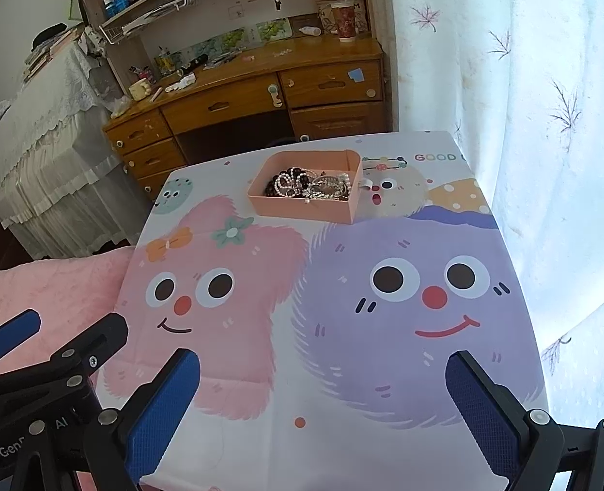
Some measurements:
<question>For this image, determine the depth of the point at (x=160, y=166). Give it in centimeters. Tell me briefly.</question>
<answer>The point at (x=160, y=166) sits about 127.2 cm away.</answer>
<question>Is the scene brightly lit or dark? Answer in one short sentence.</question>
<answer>The scene is brightly lit, with light coming through the curtain on the right.</answer>
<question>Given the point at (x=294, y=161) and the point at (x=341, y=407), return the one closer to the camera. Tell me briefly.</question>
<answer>Closer: the point at (x=341, y=407)</answer>
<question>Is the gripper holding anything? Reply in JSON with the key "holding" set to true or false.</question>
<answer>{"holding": false}</answer>
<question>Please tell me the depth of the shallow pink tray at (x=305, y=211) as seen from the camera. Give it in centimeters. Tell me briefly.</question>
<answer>Around 47.4 cm.</answer>
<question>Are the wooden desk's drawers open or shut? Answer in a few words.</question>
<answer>They are shut.</answer>
